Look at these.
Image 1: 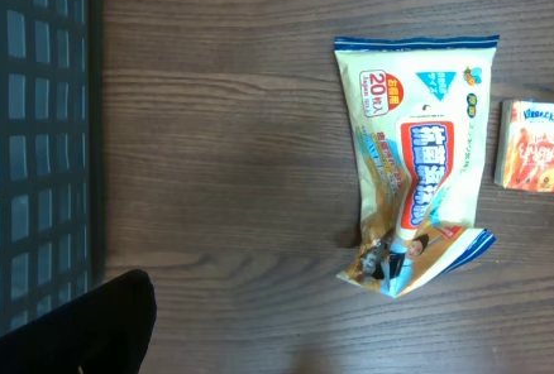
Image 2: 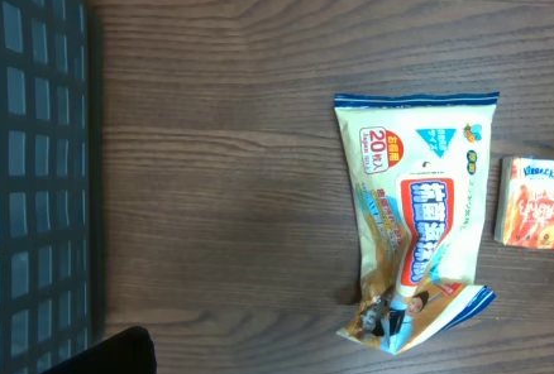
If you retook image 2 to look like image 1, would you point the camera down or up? down
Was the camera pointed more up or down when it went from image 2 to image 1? down
